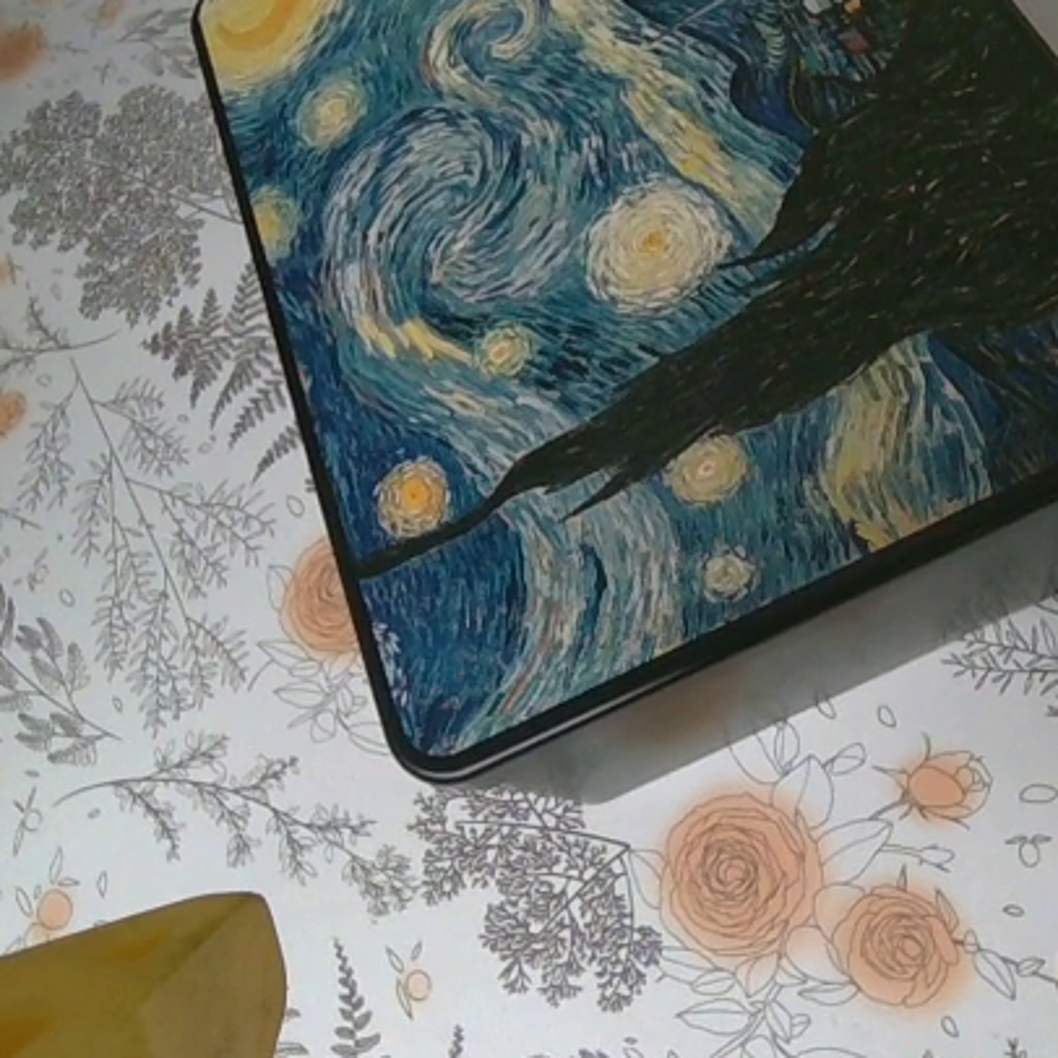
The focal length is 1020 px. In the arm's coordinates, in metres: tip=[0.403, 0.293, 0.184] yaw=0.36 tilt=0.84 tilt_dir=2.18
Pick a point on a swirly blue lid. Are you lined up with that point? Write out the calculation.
Swirly blue lid: at (704, 287)
Going straight down, the gripper lands at: (858, 933)
Gap right in the image ≈ -0.011 m
Gap up in the image ≈ 0.124 m
Image right, in the arm's axes = (cos(yaw), sin(yaw)) = (cos(0.36), sin(0.36)) = (0.936, 0.352)
Image up, in the arm's axes = (-sin(yaw), cos(yaw)) = (-0.352, 0.936)
Move = gap right × image right + gap up × image up = -0.011 × (0.936, 0.352) + 0.124 × (-0.352, 0.936) = (-0.054, 0.112) m
Goal = tip + move = (0.403, 0.293) + (-0.054, 0.112) = (0.349, 0.405) m
Distance to move = √((-0.054)² + 0.112²) = 0.124 m
Lined up (within 0.02 m)? 0.124 ≥ 0.02, so no
